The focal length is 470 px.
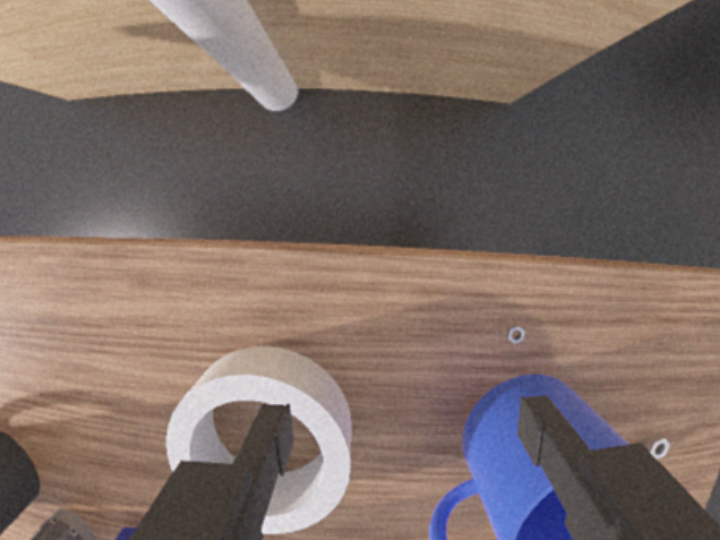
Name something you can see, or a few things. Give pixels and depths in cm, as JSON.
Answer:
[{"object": "nut", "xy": [520, 335], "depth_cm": 27.3}, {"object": "mug", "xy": [518, 485], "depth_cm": 19.3}]

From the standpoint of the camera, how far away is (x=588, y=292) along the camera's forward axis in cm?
27.3

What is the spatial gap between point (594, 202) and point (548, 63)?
472 mm

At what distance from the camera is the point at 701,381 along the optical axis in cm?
28.3

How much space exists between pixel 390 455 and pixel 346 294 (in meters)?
0.110

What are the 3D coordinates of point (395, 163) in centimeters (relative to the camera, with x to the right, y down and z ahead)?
(7.7, -23.4, 101.6)

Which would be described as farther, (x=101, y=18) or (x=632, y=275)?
(x=101, y=18)

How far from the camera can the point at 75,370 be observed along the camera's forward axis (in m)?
0.281

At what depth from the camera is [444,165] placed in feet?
3.334

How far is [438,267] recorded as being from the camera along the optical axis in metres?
0.270

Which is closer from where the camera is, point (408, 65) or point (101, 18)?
point (101, 18)

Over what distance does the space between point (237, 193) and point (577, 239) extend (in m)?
0.796

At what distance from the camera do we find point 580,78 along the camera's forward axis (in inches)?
38.63

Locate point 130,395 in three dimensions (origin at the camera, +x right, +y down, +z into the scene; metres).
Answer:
(-0.154, 0.083, 0.283)

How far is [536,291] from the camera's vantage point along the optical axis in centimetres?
27.2

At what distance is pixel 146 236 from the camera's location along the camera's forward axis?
1039 mm

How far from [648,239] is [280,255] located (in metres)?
1.093
